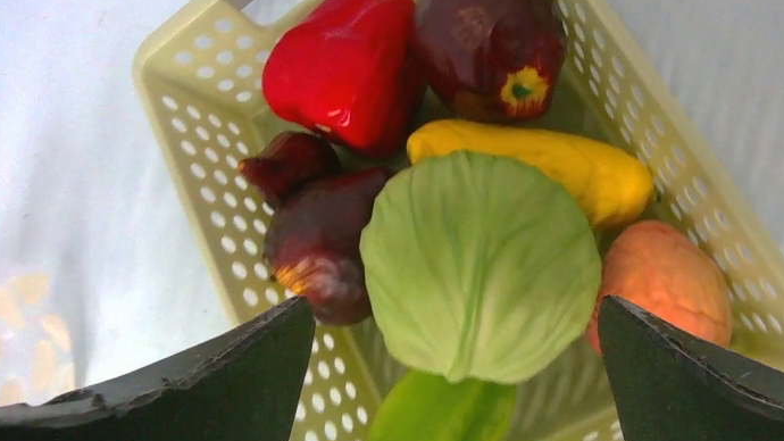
Left or right of the claw is the basket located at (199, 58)?
Options: left | right
Answer: left
Lateral offset, tool tip to the green cabbage located at (481, 255)? Give it in m.
Answer: 0.009 m right
How much more forward travel do the fingers need to be level with the basket?
Options: 0.341 m | 0.716 m | 1.504 m | 0.162 m
Answer: 0.162 m
Tell me how much farther the gripper must advance to line up with the green cabbage located at (481, 255).
Options: 0.006 m | 0.012 m | 0.003 m | 0.024 m
Answer: 0.024 m
